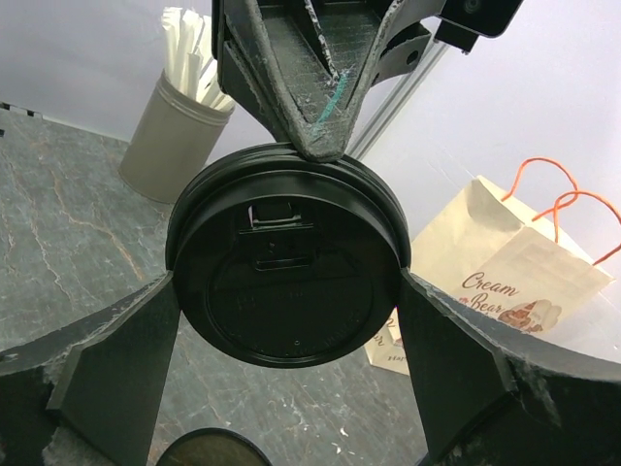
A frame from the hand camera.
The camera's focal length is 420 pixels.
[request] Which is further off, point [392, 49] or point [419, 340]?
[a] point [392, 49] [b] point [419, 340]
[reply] a
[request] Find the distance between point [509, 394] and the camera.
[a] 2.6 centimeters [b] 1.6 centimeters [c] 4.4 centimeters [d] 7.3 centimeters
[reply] d
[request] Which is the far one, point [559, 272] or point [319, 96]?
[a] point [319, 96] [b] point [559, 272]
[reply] b
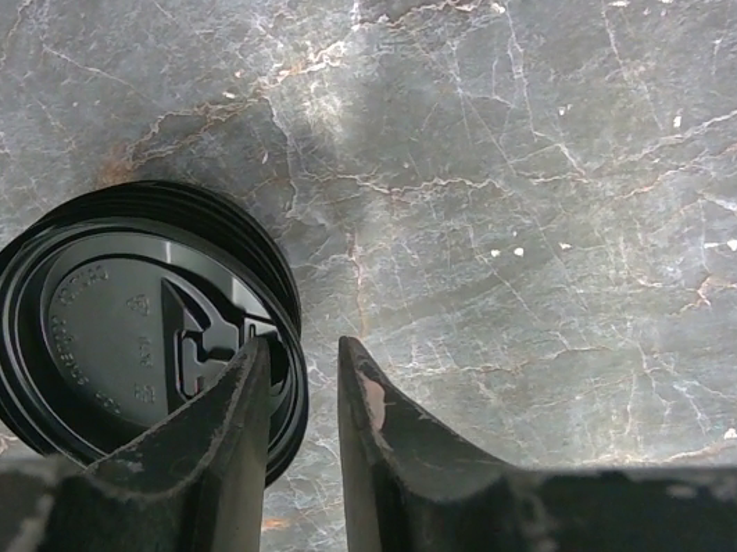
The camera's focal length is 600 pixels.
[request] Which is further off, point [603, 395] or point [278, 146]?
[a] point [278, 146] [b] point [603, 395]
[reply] b
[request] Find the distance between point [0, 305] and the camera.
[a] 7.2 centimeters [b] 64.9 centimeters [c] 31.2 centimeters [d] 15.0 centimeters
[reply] d
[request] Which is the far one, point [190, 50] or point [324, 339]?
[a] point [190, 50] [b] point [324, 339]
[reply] b
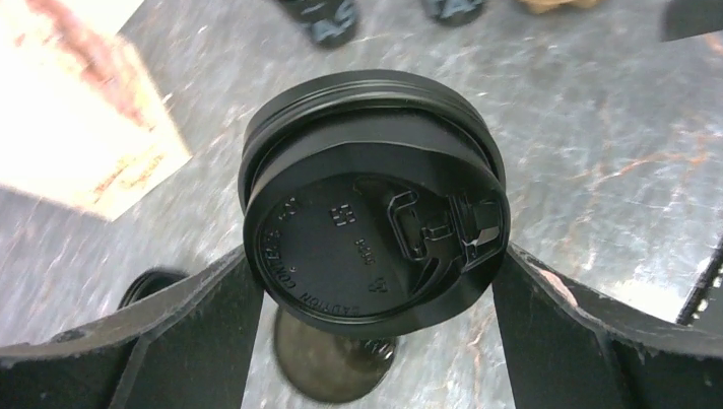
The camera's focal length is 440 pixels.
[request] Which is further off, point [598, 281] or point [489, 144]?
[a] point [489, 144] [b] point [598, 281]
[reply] b
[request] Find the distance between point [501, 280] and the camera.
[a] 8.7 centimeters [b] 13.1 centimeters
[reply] b
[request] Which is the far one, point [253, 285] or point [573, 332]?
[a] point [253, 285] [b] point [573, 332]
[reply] a
